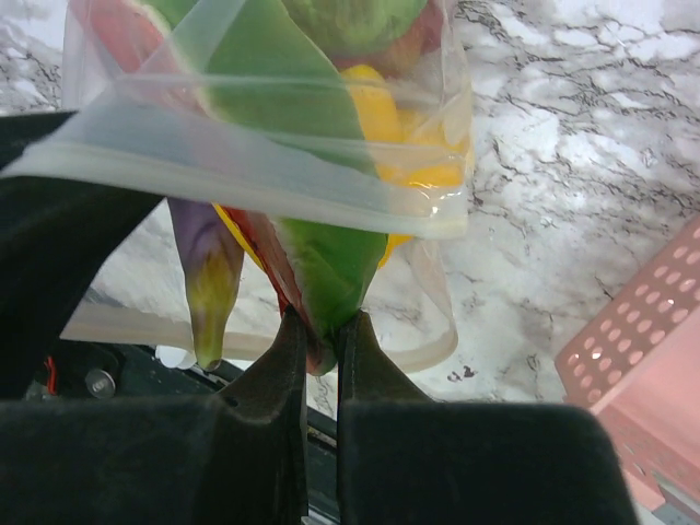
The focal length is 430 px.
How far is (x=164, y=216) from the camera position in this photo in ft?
1.110

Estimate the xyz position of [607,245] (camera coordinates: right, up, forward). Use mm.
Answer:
(166, 13, 277)

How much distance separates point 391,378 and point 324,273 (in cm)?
3.7

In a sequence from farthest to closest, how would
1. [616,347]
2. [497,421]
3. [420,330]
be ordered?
1. [420,330]
2. [616,347]
3. [497,421]

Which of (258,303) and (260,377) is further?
(258,303)

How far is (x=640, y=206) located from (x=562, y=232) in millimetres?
48

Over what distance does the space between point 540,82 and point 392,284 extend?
0.533 ft

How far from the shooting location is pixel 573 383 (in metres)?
0.258

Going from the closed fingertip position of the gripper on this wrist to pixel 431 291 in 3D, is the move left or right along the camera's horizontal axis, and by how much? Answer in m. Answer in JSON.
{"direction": "right", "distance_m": 0.062}

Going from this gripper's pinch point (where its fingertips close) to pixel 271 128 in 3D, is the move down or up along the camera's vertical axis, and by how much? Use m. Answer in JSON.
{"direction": "up", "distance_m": 0.051}

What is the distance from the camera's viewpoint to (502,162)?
0.910 ft

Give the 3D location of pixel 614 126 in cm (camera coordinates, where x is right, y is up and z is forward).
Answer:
(16.0, 8.5, 25.9)

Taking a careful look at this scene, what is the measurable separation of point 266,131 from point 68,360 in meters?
0.396

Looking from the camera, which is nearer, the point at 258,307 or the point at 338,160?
the point at 338,160

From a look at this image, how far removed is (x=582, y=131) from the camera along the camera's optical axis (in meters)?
0.264

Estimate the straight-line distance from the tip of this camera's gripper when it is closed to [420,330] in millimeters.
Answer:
180

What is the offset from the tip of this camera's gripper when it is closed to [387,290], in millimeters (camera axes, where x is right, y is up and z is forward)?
(31, 1, 166)

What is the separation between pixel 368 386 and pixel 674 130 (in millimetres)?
276

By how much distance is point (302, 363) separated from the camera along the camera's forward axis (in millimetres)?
98

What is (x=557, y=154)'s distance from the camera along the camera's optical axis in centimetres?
27.0

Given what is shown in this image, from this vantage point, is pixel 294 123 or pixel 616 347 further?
pixel 616 347

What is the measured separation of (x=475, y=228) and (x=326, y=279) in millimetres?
201

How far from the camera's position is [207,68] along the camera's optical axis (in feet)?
0.309

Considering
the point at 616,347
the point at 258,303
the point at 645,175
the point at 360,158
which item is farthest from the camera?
the point at 258,303

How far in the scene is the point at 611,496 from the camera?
28mm

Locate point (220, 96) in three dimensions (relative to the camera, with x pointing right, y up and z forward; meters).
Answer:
(-0.029, 0.037, 0.093)

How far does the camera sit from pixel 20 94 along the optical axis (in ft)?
1.104
